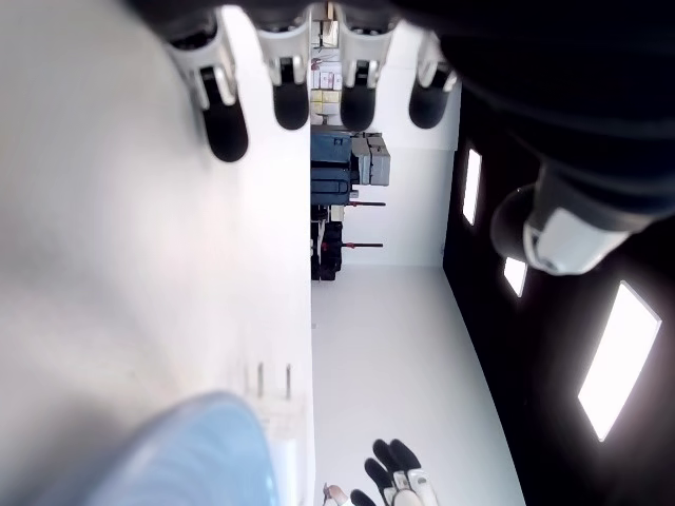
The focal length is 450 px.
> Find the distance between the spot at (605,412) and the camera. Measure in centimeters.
Its depth is about 187.8 cm.
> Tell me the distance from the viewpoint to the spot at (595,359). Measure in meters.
The spot at (595,359) sits about 2.068 m away.
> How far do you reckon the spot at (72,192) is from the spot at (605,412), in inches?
About 99.0 in.
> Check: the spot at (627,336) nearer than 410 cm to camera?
yep
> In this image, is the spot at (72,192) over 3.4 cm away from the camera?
yep
